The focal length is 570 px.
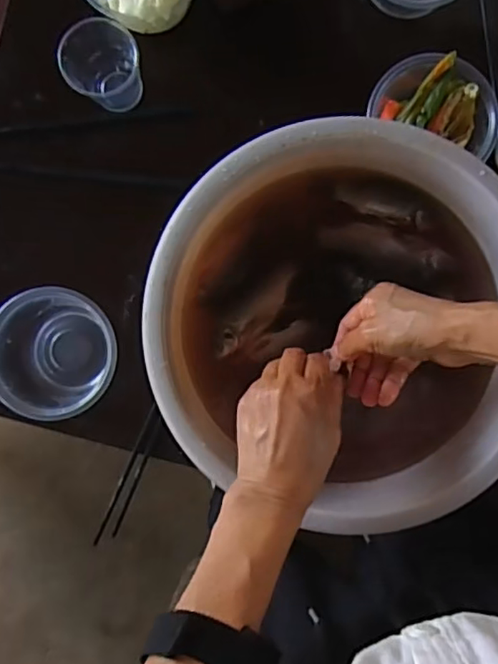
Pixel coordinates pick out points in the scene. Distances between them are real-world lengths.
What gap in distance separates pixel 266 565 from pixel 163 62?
0.475 metres

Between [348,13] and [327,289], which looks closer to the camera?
[327,289]

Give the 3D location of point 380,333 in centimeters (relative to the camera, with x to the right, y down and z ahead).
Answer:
(9.2, 0.1, 39.7)

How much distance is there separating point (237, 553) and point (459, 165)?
0.323m

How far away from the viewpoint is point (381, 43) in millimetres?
624

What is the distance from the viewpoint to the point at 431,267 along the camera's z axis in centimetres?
49.4

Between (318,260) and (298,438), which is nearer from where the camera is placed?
(298,438)

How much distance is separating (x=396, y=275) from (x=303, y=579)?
27.2 centimetres

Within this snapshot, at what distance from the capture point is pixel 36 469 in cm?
122.0

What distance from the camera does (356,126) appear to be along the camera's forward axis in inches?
17.14

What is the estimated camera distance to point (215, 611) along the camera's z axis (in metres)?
0.316

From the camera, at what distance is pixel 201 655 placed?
0.987 feet

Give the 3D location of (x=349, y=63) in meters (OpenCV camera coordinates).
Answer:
(0.113, -0.303, 0.630)

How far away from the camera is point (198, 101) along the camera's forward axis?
1.954 feet

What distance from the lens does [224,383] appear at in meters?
0.500

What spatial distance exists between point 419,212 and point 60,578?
1.123 meters

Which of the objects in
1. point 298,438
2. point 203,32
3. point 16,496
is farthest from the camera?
point 16,496

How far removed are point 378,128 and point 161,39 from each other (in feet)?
0.847

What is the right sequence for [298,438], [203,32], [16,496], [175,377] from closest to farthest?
[298,438]
[175,377]
[203,32]
[16,496]

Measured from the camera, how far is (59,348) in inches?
22.81

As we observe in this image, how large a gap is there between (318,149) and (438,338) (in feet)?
0.590

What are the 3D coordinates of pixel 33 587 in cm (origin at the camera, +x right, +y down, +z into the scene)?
(-45.3, 53.7, 125.1)

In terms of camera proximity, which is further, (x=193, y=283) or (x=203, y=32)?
(x=203, y=32)
